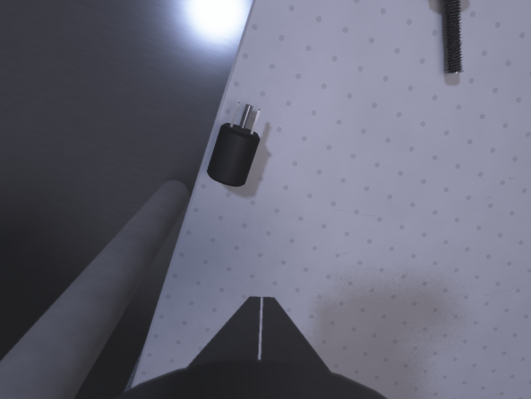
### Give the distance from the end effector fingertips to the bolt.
My estimate: 0.205 metres.

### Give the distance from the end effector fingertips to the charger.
My estimate: 0.117 metres.

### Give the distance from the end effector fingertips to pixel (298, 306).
My estimate: 0.170 metres.

